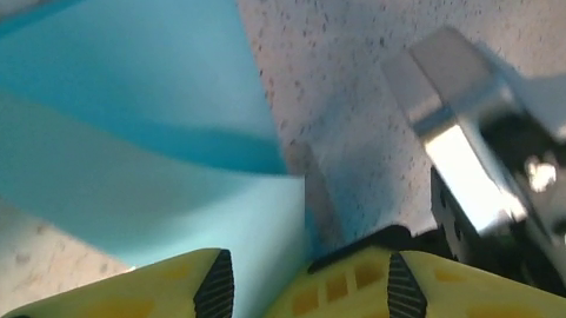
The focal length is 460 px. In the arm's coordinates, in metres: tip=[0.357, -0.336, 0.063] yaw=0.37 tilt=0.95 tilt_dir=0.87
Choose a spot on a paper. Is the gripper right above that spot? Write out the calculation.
Paper: pixel (141, 204)
Spot straight below the gripper: (174, 220)
Gap right in the image ≈ -0.010 m
Gap up in the image ≈ 0.006 m
Image right, in the arm's axes = (cos(yaw), sin(yaw)) = (cos(0.37), sin(0.37)) = (0.932, 0.362)
Image up, in the arm's axes = (-sin(yaw), cos(yaw)) = (-0.362, 0.932)
Move = gap right * image right + gap up * image up = -0.010 * (0.932, 0.362) + 0.006 * (-0.362, 0.932) = (-0.011, 0.002) m
Goal = tip + move = (0.357, -0.336) + (-0.011, 0.002) = (0.346, -0.334) m
Distance to move = sqrt((-0.011)^2 + 0.002^2) = 0.011 m
Lined up (within 0.02 m)? 0.011 < 0.02, so yes
